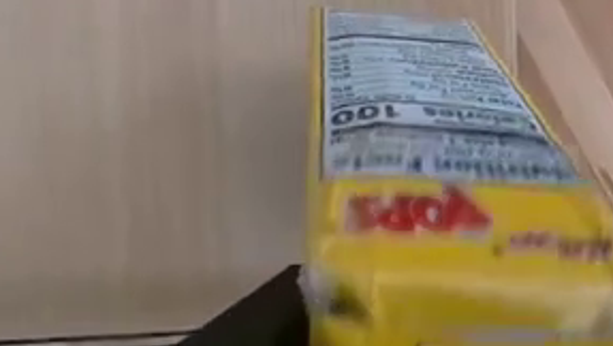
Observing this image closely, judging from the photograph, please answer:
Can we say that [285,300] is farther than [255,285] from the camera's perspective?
No

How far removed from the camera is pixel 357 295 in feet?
0.239

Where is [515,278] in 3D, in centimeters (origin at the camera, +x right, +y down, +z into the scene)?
(2.3, 1.1, 7.3)

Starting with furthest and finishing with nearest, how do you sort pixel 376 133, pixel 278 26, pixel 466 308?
pixel 278 26 → pixel 376 133 → pixel 466 308

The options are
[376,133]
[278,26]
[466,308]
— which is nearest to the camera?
[466,308]

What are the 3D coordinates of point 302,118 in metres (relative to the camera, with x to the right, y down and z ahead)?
(-0.001, -0.016, 0.207)

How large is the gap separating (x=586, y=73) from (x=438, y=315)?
0.311 meters

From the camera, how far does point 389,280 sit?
0.238 ft

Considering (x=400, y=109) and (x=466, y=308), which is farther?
(x=400, y=109)

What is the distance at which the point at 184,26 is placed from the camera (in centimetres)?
20.6

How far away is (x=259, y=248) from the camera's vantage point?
0.693 ft

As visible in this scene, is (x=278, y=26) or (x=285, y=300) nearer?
(x=285, y=300)

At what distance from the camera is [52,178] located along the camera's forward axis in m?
0.212

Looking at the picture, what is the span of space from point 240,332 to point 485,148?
4.0 centimetres

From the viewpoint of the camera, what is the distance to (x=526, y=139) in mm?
96

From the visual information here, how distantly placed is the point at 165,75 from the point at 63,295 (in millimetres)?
73

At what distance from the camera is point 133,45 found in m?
0.207

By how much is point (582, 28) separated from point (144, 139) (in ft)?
0.793

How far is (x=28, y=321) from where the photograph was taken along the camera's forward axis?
0.217 metres

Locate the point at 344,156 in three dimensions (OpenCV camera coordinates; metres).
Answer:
(0.005, -0.002, 0.091)

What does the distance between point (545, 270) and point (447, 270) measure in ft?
0.036

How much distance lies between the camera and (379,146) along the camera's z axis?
9.3 cm

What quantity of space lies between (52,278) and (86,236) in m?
0.017
